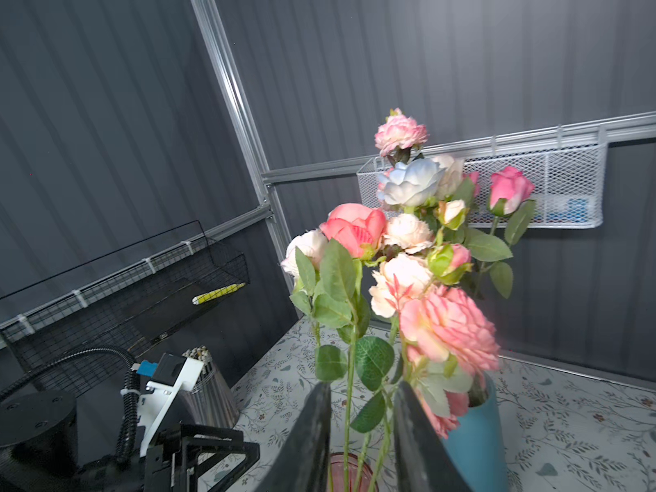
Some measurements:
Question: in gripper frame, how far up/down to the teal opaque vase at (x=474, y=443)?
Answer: down: 0.276 m

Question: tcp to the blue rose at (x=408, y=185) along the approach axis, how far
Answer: ~0.249 m

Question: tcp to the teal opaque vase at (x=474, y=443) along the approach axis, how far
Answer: ~0.141 m

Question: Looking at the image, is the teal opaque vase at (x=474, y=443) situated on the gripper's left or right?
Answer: right

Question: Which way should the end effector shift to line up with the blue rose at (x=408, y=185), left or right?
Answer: right

